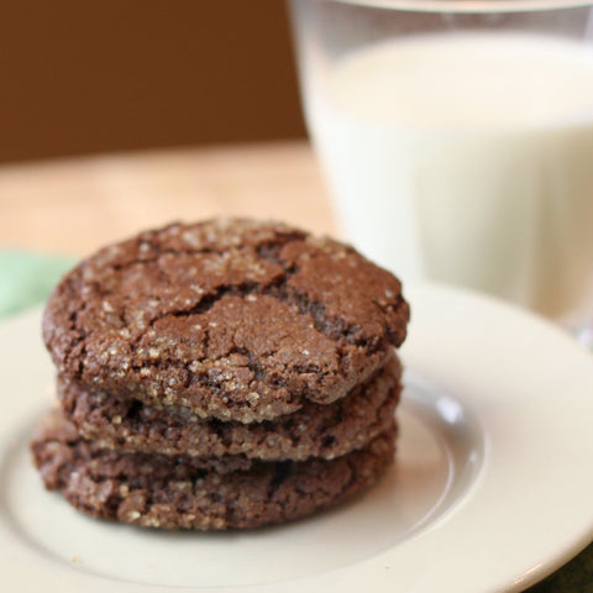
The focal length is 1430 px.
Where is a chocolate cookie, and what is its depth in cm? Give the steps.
Location: (224, 319)
Edge pixels: (43, 321), (407, 316)
Apparent size = sqrt((407 - 43)^2 + (321 - 316)^2) = 364 px
Real size ≈ 7.4 cm
Depth = focal length * real size / apparent size = 1430 * 7.4 / 364 = 29.1 cm
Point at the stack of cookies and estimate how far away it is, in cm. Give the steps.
Location: (221, 376)
Edge pixels: (40, 428), (403, 339)
Apparent size = sqrt((403 - 40)^2 + (428 - 339)^2) = 374 px
Real size ≈ 7.6 cm
Depth = focal length * real size / apparent size = 1430 * 7.6 / 374 = 29.1 cm
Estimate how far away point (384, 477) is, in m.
0.311
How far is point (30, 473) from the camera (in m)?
0.315
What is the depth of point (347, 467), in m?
0.299
